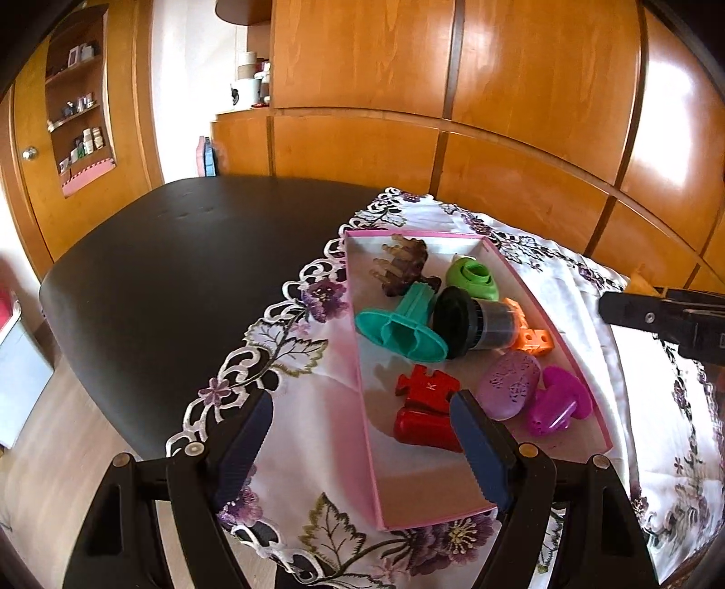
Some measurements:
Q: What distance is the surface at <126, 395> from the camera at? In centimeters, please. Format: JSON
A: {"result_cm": 18.7}
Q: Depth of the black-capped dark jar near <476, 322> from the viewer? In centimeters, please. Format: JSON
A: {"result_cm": 19.8}
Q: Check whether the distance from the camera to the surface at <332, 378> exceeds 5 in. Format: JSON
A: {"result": true}
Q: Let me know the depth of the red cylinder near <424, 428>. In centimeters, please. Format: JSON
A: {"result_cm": 16.2}
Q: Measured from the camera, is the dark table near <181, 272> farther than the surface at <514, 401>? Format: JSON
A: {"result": true}
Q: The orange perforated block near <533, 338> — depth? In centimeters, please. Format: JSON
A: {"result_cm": 22.1}
